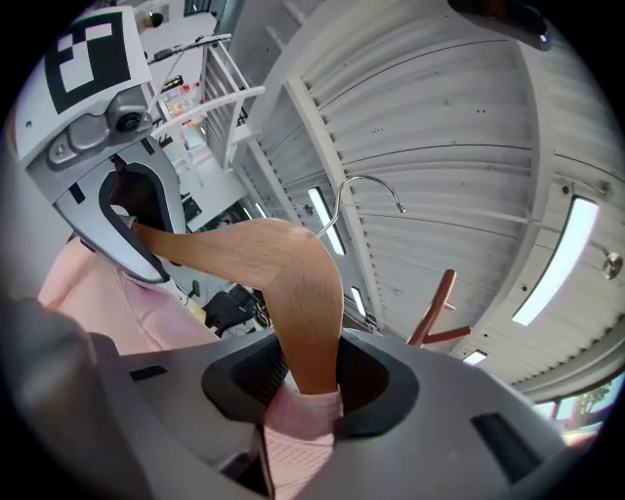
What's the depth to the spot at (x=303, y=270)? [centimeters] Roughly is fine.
8 cm
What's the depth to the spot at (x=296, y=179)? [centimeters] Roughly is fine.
256 cm
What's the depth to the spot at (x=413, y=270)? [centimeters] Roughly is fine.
187 cm
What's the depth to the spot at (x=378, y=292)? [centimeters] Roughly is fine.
302 cm
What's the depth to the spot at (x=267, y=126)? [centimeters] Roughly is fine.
200 cm
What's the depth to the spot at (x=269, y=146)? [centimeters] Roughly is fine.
242 cm
